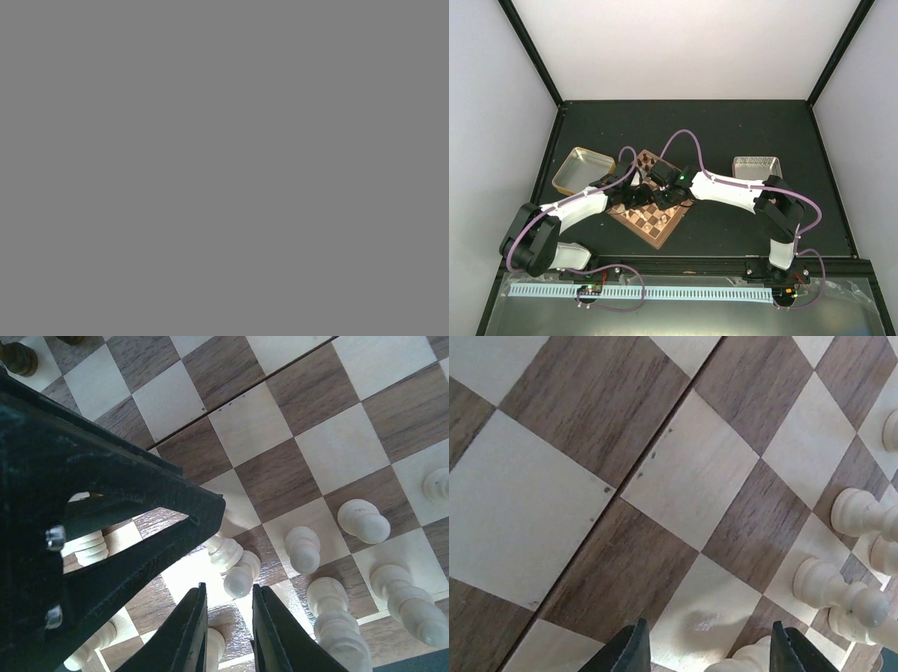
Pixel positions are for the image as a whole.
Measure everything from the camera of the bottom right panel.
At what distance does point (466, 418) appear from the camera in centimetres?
7.5

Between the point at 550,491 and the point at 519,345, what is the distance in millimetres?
28

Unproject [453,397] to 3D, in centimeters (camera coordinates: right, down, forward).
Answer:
(-3.8, -1.8, 7.3)

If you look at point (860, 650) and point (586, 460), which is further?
point (860, 650)

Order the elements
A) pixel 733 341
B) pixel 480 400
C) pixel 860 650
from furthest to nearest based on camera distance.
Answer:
1. pixel 860 650
2. pixel 733 341
3. pixel 480 400

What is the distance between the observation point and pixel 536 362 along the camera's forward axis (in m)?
0.078

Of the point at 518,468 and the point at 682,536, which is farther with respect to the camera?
the point at 682,536

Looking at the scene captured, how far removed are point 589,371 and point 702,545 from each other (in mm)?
50

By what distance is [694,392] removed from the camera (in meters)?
0.096

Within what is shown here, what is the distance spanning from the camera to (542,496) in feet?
0.275

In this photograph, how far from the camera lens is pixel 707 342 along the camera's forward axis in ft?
0.312

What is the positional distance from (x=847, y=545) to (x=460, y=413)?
0.122m

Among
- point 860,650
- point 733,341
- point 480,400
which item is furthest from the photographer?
point 860,650

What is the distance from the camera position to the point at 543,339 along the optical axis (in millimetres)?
78

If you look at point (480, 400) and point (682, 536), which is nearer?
point (480, 400)

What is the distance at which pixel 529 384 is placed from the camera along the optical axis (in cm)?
7.8

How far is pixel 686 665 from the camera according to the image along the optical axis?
0.369 feet

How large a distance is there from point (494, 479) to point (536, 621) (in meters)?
0.031

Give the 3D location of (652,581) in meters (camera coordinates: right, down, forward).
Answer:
(-0.005, 0.019, 0.101)

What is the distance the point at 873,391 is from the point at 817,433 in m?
0.029

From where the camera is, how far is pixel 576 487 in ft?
0.285

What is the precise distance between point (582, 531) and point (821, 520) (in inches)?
3.08

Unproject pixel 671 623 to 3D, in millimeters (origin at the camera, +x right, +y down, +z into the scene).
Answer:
(0, 31, 107)
